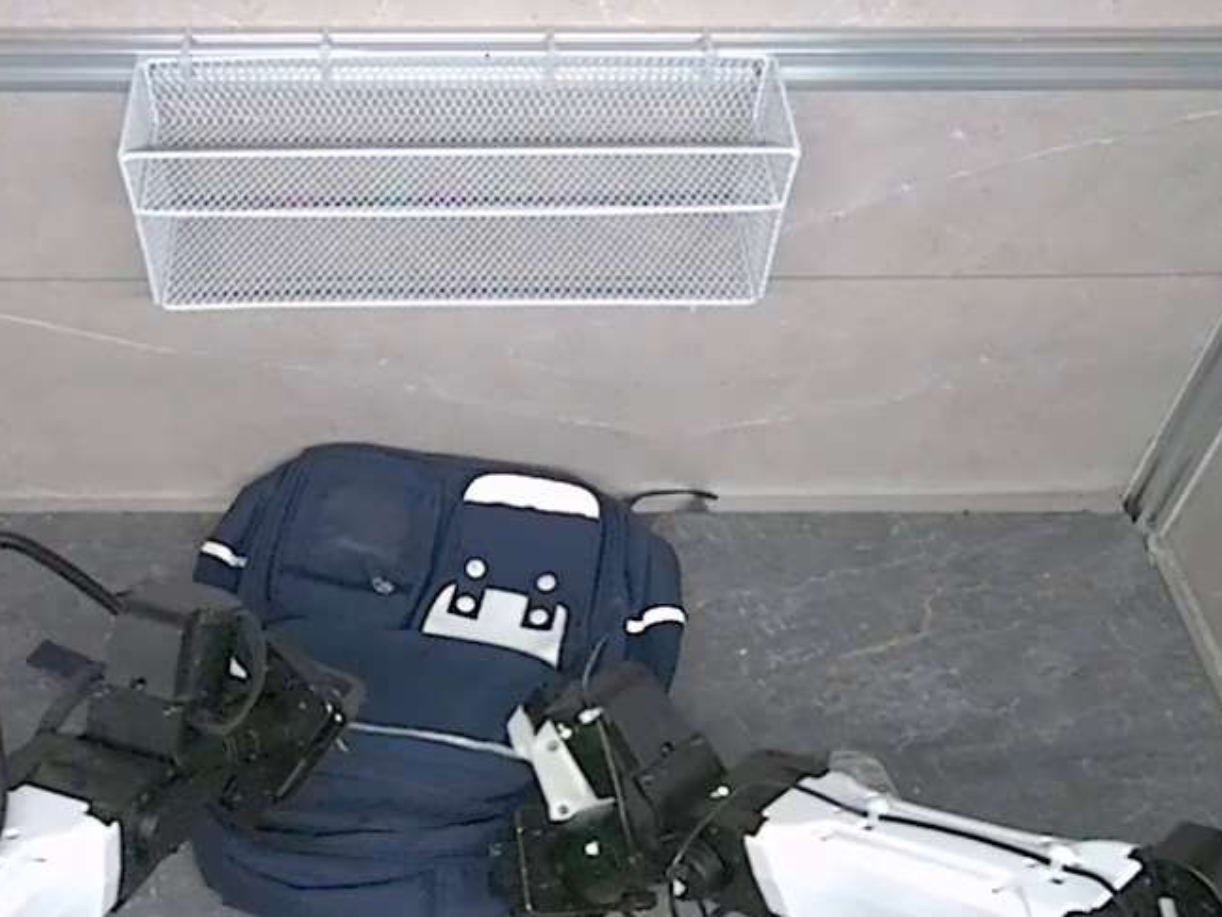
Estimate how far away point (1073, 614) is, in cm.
116.5
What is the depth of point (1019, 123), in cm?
99.1
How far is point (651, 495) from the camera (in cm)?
122.7
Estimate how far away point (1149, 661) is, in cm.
113.6
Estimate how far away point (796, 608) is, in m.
1.16
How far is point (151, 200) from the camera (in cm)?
90.2
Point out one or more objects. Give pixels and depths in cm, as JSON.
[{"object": "white wire mesh basket", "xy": [257, 180], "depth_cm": 91.5}]
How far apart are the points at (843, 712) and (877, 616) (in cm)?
11.3
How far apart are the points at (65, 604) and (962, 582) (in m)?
0.77
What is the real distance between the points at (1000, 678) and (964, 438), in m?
0.23
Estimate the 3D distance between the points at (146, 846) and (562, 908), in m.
0.29
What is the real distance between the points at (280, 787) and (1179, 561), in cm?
91.2
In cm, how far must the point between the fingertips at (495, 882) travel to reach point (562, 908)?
10.6
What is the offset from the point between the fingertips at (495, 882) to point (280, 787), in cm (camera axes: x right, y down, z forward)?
-13.1, -7.8, -12.4
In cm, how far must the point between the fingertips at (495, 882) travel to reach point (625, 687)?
23.7
